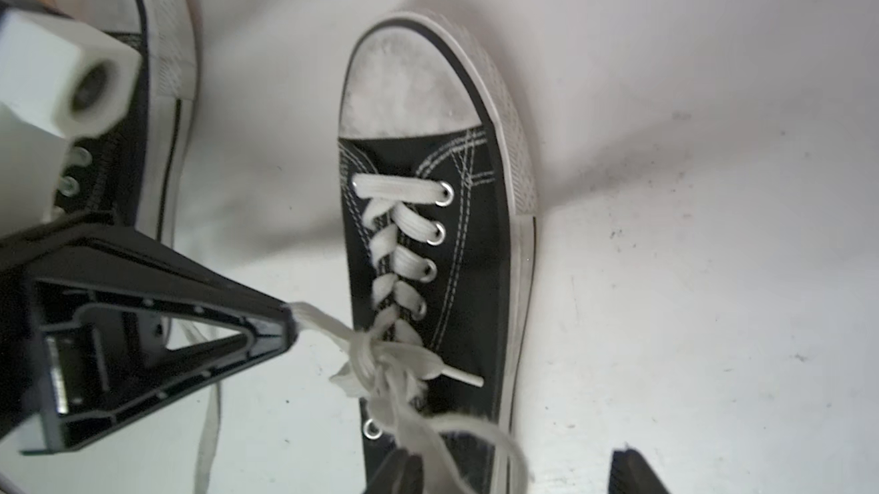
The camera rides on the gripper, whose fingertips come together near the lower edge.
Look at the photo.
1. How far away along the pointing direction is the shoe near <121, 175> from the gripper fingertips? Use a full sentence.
Along where the gripper points, the separation between its tips and the shoe near <121, 175> is 0.18 metres.
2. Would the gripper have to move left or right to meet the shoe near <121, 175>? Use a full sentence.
To center on the shoe near <121, 175>, the arm must translate left.
